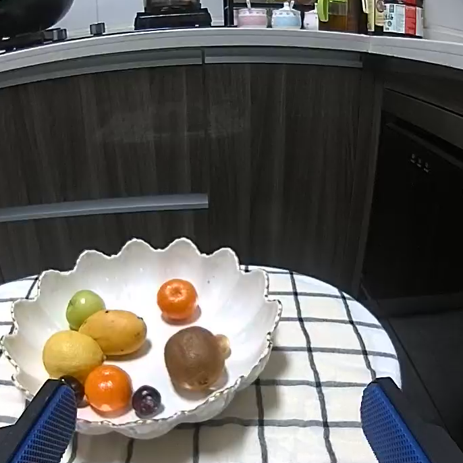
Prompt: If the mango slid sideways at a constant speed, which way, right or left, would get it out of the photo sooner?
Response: left

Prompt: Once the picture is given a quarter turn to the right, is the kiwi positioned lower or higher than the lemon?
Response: lower

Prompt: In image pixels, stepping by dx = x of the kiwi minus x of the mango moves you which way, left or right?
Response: right

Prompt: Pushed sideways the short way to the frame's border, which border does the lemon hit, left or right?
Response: left

